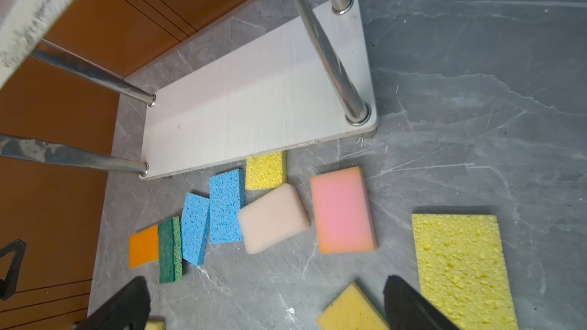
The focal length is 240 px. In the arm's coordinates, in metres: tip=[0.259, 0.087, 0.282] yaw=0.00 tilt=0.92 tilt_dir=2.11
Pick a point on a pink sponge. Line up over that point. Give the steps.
Pink sponge: at (346, 234)
Where the gripper would land: (375, 246)
Offset right in the picture ≈ -0.032 m
Offset up in the picture ≈ 0.013 m
Picture right, in the arm's axes = (cos(yaw), sin(yaw)) = (cos(0.00), sin(0.00)) = (1.000, 0.000)
Picture up, in the arm's axes = (-sin(yaw), cos(yaw)) = (0.000, 1.000)
Move = offset right × picture right + offset up × picture up = -0.032 × (1.000, 0.000) + 0.013 × (0.000, 1.000) = (-0.032, 0.013) m
Target = tip + move = (0.259, 0.087) + (-0.032, 0.013) = (0.227, 0.100) m
Length of the move = √((-0.032)² + 0.013²) = 0.035 m
Lined up to begin with (within 0.02 m)? 0.035 ≥ 0.02, so no
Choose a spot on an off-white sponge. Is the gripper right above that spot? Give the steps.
Off-white sponge: at (275, 218)
Where the gripper would land: (375, 246)
Offset right in the picture ≈ -0.141 m
Offset up in the picture ≈ 0.034 m
Picture right, in the arm's axes = (cos(yaw), sin(yaw)) = (cos(0.00), sin(0.00)) = (1.000, 0.000)
Picture up, in the arm's axes = (-sin(yaw), cos(yaw)) = (0.000, 1.000)
Move = offset right × picture right + offset up × picture up = -0.141 × (1.000, 0.000) + 0.034 × (0.000, 1.000) = (-0.141, 0.034) m
Target = tip + move = (0.259, 0.087) + (-0.141, 0.034) = (0.118, 0.121) m
Length of the move = √((-0.141)² + 0.034²) = 0.145 m
Lined up (within 0.02 m)? 0.145 ≥ 0.02, so no
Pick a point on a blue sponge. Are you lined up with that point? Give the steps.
Blue sponge: at (227, 184)
Where the gripper would land: (375, 246)
Offset right in the picture ≈ -0.251 m
Offset up in the picture ≈ 0.096 m
Picture right, in the arm's axes = (cos(yaw), sin(yaw)) = (cos(0.00), sin(0.00)) = (1.000, 0.000)
Picture up, in the arm's axes = (-sin(yaw), cos(yaw)) = (0.000, 1.000)
Move = offset right × picture right + offset up × picture up = -0.251 × (1.000, 0.000) + 0.096 × (0.000, 1.000) = (-0.251, 0.096) m
Target = tip + move = (0.259, 0.087) + (-0.251, 0.096) = (0.008, 0.183) m
Length of the move = √((-0.251)² + 0.096²) = 0.269 m
Lined up (within 0.02 m)? 0.269 ≥ 0.02, so no
